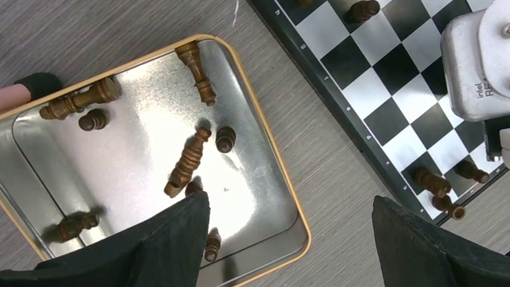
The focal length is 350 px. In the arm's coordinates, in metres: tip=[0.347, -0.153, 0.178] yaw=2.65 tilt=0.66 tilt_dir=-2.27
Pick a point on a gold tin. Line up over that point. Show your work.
Gold tin: pixel (2, 175)
Going straight down, the gripper lands at: (261, 138)
Error right in the picture: about -0.185 m
Error up in the picture: about -0.016 m
Picture right, in the arm's axes = (cos(yaw), sin(yaw)) = (cos(2.65), sin(2.65)) = (-0.882, 0.472)
Picture up, in the arm's axes = (-sin(yaw), cos(yaw)) = (-0.472, -0.882)
Move = error right * picture right + error up * picture up = -0.185 * (-0.882, 0.472) + (-0.016) * (-0.472, -0.882) = (0.171, -0.073) m
Target = tip + move = (0.347, -0.153) + (0.171, -0.073) = (0.518, -0.226) m
Distance to move = sqrt(0.171^2 + (-0.073)^2) = 0.186 m
Lined up before the move (within 0.02 m)? 0.186 >= 0.02, so no
